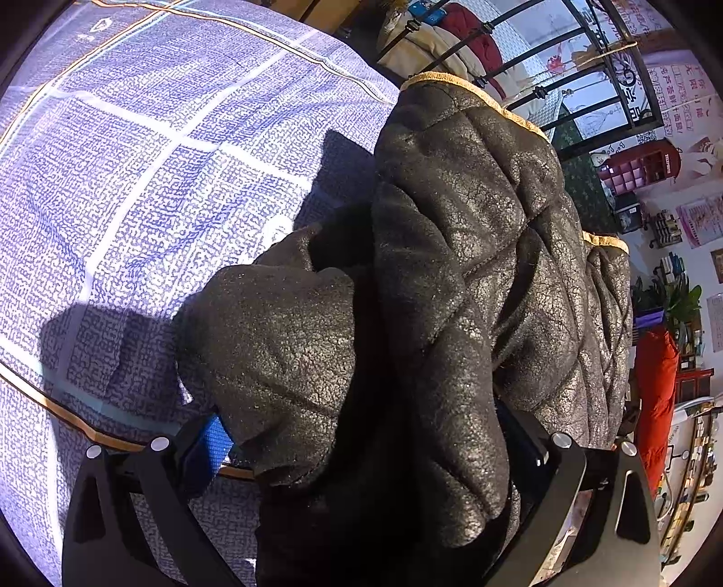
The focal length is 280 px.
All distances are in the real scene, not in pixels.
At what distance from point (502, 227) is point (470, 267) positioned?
38 mm

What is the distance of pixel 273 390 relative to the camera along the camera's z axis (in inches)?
3.42

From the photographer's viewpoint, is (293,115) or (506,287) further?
(293,115)

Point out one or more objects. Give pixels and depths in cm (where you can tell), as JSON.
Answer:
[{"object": "thick black quilted jacket", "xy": [452, 280]}, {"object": "black metal railing", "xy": [574, 81]}, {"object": "red phone-booth model", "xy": [642, 167]}, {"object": "blue patterned bed cover", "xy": [157, 158], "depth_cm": 11.7}]

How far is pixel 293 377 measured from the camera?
0.291 ft

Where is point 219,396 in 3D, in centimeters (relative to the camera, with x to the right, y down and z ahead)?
(-5.0, 3.2, 8.5)

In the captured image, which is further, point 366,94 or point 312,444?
point 366,94

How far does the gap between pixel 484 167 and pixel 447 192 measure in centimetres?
3.9

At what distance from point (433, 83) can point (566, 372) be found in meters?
0.21

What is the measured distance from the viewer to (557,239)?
142mm

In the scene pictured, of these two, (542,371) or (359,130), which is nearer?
(542,371)

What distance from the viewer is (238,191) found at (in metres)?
0.15

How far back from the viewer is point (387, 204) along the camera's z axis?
13.7 cm

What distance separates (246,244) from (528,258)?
161mm

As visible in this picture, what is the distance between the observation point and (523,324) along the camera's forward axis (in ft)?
0.41

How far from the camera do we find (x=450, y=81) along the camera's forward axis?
14.2 cm

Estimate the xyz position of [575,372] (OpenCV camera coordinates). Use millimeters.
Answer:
(130, 41, 126)

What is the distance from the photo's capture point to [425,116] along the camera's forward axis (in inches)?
5.90
